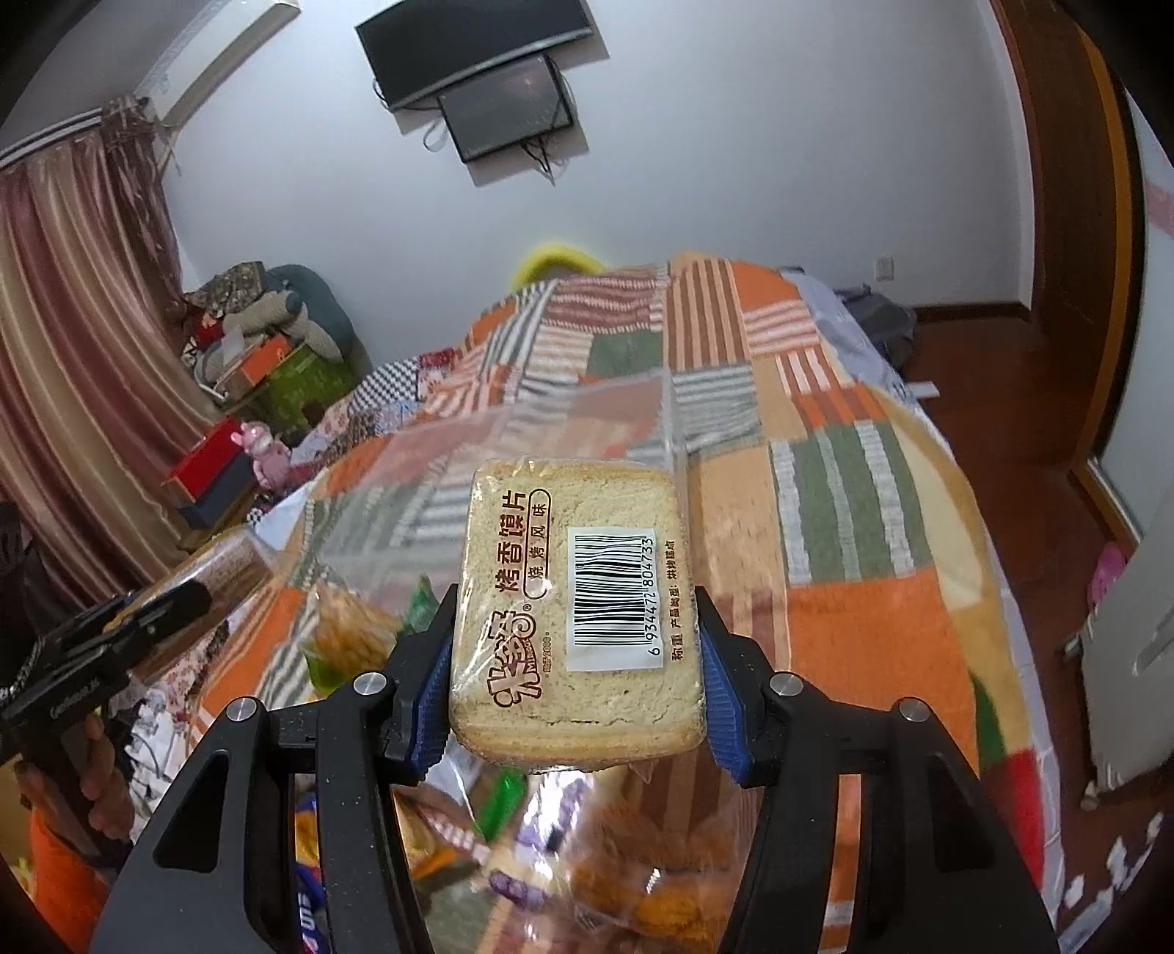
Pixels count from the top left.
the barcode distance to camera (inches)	4
